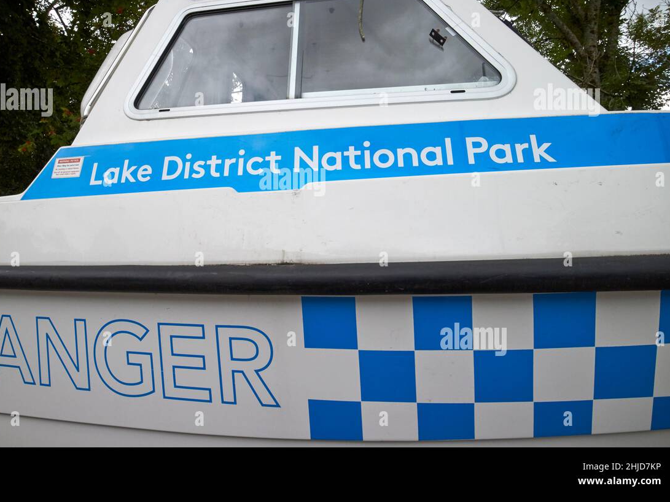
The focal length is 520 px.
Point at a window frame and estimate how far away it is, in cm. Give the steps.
Position in the image: (325, 95)
Edge pixels: (140, 72), (500, 56)
Size in the image = sqrt((500 - 140)^2 + (72 - 56)^2) = 360 px
Real size ≈ 107.4 cm
Distance from the camera = focal length * real size / size in the image = 520 * 107.4 / 360 = 155.1 cm
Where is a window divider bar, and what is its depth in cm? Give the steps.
Position in the image: (294, 51)
Edge pixels: (291, 98), (297, 0)
Size in the image = sqrt((297 - 291)^2 + (98 - 0)^2) = 98 px
Real size ≈ 30.0 cm
Distance from the camera = focal length * real size / size in the image = 520 * 30.0 / 98 = 159.2 cm
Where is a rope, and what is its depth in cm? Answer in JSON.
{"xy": [362, 5], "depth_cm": 157.1}
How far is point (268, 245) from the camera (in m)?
1.347
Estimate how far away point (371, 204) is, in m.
1.314
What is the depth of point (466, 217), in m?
1.283
